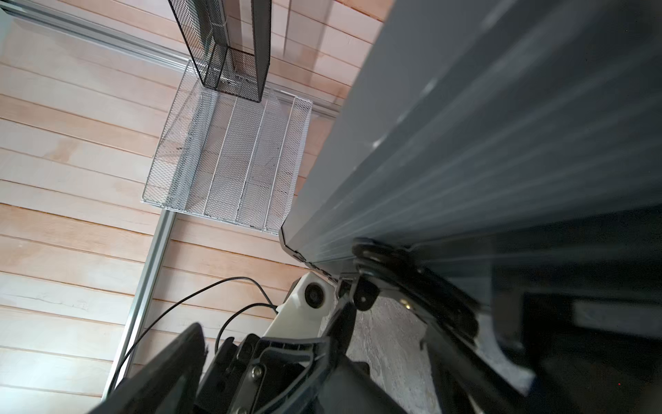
- which nearer the surface at 455,385 vs the surface at 45,193: The surface at 455,385.
- the surface at 130,154 range from camera: 0.596 metres.
- camera proximity the surface at 179,367 vs the surface at 422,318: The surface at 179,367.
